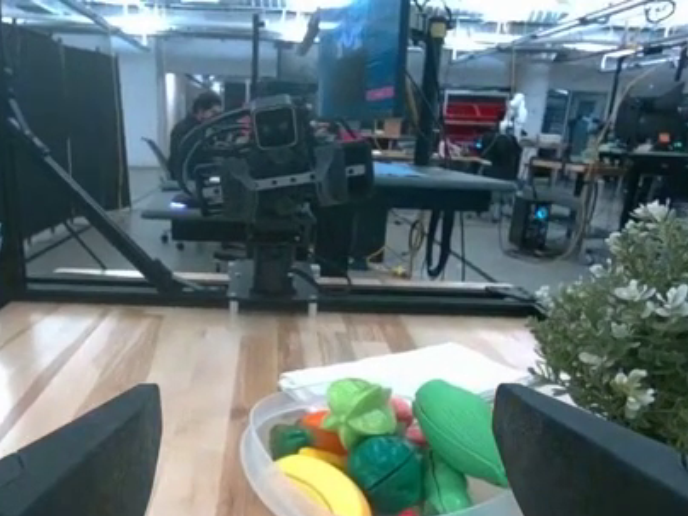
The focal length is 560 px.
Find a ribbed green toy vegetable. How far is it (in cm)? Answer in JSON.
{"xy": [452, 411], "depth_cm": 36.4}
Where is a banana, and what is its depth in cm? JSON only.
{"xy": [319, 479], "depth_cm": 34.6}
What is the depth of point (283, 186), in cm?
57.9
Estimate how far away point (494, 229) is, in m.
4.878
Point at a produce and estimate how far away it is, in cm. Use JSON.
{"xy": [384, 460], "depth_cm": 34.3}
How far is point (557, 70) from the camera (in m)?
4.156
